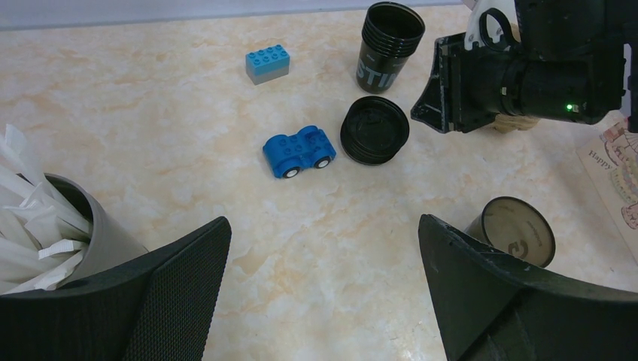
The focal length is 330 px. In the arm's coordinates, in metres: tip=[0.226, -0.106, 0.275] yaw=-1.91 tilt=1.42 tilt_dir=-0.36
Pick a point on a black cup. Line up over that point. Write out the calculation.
Black cup: pixel (381, 63)
Where the gripper would land: (288, 316)
Gap right in the image ≈ 0.115 m
Gap up in the image ≈ 0.350 m
Image right, in the arm's axes = (cos(yaw), sin(yaw)) = (cos(-1.91), sin(-1.91)) = (-0.333, -0.943)
Image up, in the arm's axes = (-sin(yaw), cos(yaw)) = (0.943, -0.333)
Move = gap right · image right + gap up · image up = 0.115 · (-0.333, -0.943) + 0.350 · (0.943, -0.333) = (0.292, -0.225) m
Goal = tip + move = (0.226, -0.106) + (0.292, -0.225) = (0.518, -0.331) m
Distance to move = √(0.292² + (-0.225)²) = 0.369 m
Lined up before the move (within 0.02 m)? 0.369 ≥ 0.02, so no
